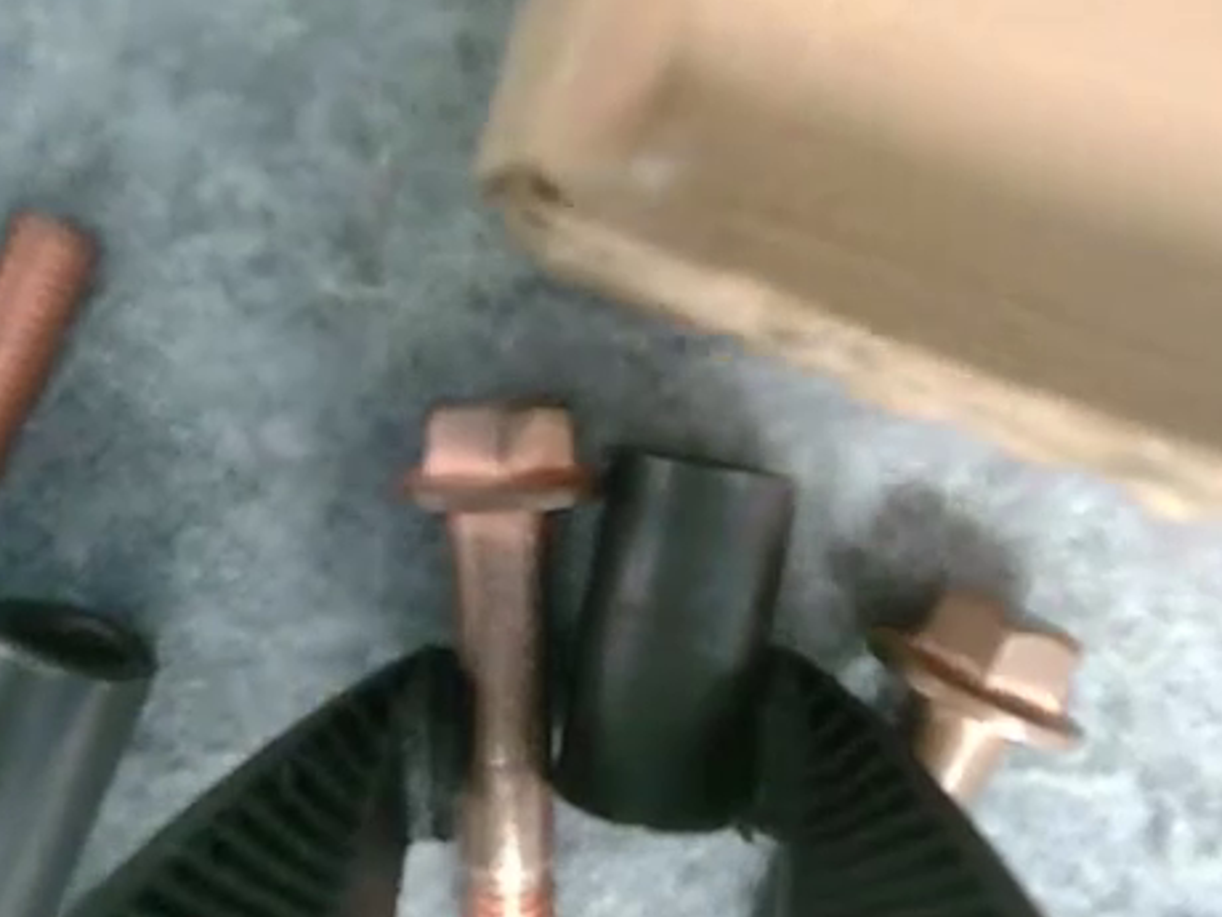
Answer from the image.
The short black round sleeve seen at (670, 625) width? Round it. The short black round sleeve seen at (670, 625) has a width of 2 cm.
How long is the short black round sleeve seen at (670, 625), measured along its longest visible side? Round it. Taking its longest dimension, the short black round sleeve seen at (670, 625) measures about 3 cm.
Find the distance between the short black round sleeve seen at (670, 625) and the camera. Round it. In camera coordinates, the short black round sleeve seen at (670, 625) has a depth of 11 cm.
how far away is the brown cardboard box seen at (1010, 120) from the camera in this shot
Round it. From the lens, the brown cardboard box seen at (1010, 120) is about 12 cm away.
